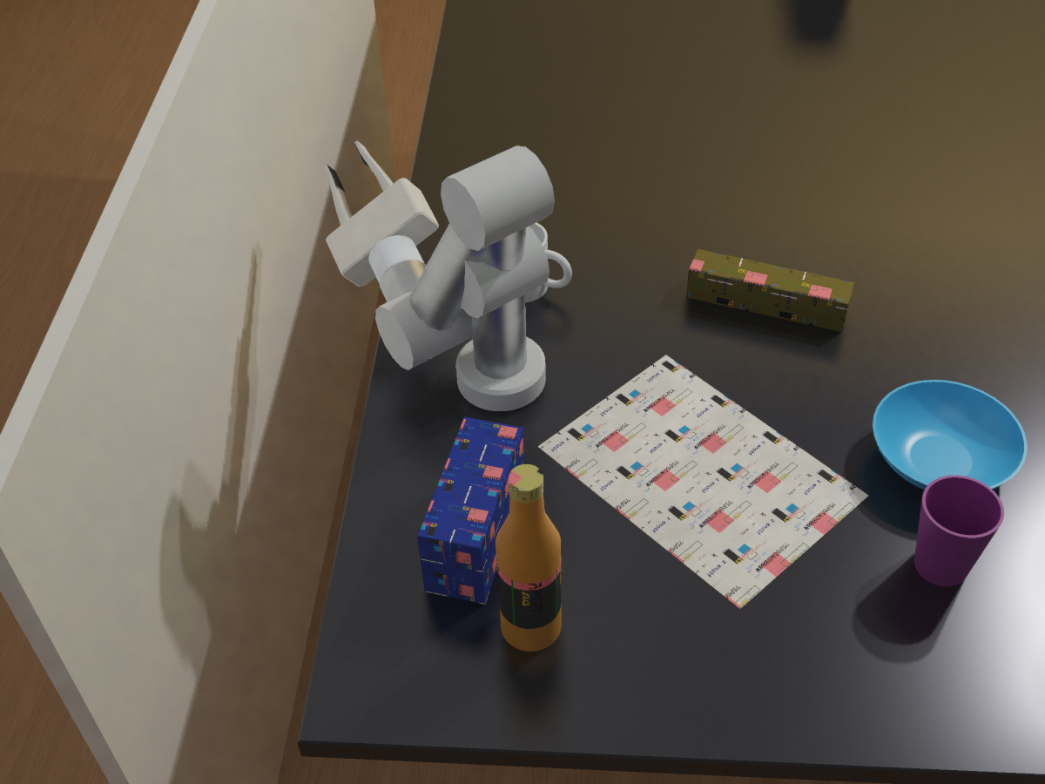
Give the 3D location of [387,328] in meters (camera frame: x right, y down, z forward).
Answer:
(-0.153, -0.071, 1.424)

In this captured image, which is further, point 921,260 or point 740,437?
point 921,260

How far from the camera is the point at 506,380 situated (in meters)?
1.442

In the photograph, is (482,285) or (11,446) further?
(482,285)

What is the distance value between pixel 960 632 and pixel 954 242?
0.604 metres

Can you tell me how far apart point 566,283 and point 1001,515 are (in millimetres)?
589

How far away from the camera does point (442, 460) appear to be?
4.618 feet

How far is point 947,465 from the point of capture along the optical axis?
1.380 metres

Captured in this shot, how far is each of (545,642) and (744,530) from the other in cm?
25.3

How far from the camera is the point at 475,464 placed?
1.278 meters

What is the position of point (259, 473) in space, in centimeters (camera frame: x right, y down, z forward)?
(-35.2, 10.9, 168.5)

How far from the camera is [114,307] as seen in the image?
1.167m

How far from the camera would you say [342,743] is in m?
1.174

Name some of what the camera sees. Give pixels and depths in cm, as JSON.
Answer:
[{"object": "box", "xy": [469, 510], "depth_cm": 123.7}, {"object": "cup", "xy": [958, 515], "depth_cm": 127.8}]

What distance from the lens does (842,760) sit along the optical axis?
3.774ft

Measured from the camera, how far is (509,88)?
1911 mm

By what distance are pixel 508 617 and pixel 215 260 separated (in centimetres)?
56.7

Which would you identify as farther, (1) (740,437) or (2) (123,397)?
(1) (740,437)
